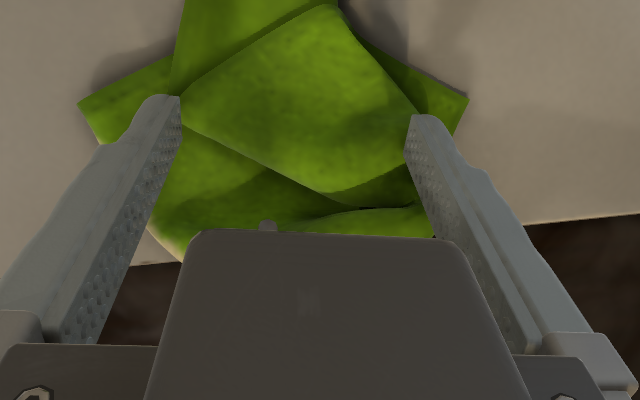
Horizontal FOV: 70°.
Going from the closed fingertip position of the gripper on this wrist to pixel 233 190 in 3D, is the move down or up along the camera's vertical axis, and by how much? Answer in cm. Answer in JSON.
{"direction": "down", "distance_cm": 2.2}

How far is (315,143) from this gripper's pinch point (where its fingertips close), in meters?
0.015

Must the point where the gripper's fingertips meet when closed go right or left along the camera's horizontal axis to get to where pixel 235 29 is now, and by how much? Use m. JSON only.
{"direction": "left", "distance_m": 0.025}

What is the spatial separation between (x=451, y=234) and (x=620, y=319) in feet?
0.608

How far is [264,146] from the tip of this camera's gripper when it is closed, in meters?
0.019

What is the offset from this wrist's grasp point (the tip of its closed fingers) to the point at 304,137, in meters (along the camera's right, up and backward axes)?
(0.002, -0.002, -0.013)

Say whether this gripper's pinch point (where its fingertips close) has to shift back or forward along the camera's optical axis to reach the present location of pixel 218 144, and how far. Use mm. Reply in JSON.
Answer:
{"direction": "forward", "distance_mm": 26}

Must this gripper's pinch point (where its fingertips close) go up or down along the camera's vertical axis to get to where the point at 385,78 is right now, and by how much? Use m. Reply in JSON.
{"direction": "up", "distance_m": 0.021}

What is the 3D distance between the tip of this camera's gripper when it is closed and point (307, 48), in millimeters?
34

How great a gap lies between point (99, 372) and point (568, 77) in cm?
21.4

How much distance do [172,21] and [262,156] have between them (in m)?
0.066

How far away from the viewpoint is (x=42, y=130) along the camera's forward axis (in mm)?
191

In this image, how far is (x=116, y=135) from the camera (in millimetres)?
182

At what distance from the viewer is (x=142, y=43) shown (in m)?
0.186

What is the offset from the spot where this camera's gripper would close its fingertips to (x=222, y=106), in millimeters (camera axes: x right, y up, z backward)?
(-29, 9, -10)

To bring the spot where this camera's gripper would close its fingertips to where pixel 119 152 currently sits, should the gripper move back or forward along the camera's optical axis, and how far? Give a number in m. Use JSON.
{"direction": "back", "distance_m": 0.045}

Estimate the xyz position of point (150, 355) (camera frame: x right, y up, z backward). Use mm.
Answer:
(-22, -21, -61)

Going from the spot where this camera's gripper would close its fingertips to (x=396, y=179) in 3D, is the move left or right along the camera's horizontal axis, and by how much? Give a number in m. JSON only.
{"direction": "right", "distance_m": 0.039}

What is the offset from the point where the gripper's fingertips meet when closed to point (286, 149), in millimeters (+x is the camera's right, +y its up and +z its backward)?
(-5, -7, -12)

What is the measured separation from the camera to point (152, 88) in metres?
0.183
